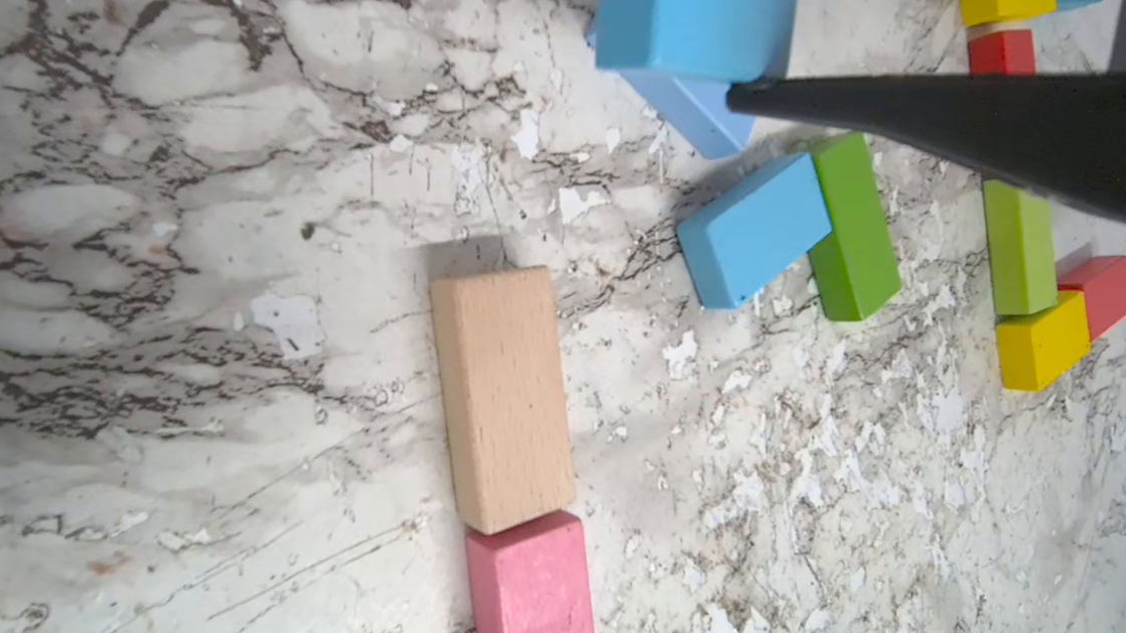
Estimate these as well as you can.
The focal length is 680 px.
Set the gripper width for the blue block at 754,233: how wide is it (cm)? Close to 3.3 centimeters.
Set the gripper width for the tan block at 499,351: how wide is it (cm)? Close to 3.2 centimeters.
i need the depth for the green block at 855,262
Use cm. Maybe 24.3 centimeters.
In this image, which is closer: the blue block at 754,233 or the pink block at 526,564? The pink block, it seems.
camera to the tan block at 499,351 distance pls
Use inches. Estimated at 6.8 inches.
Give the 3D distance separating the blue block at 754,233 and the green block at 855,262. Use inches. ~2.1 inches
